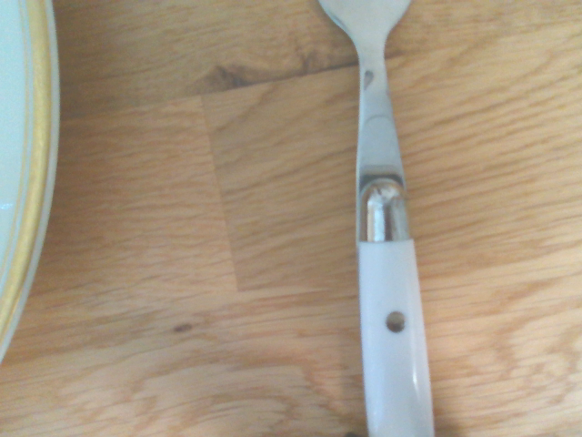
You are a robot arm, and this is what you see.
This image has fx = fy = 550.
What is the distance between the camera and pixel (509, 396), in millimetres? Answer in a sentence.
The depth is 155 millimetres.
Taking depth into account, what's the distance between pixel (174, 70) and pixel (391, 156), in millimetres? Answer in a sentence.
My estimate is 61 millimetres.
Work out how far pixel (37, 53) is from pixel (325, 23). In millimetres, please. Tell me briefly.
Approximately 70 millimetres.
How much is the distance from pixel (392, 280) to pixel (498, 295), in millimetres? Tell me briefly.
About 34 millimetres.
